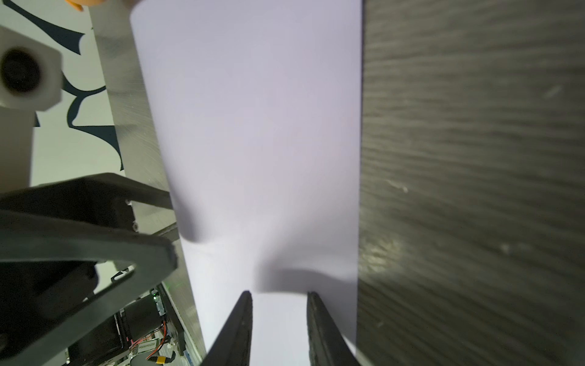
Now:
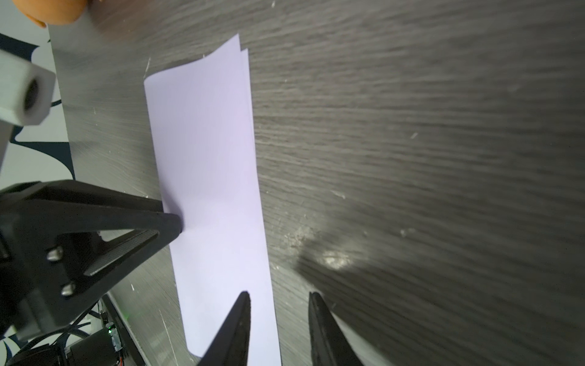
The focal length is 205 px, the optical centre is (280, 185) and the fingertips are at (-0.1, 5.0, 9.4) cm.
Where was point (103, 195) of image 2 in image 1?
[129, 187]
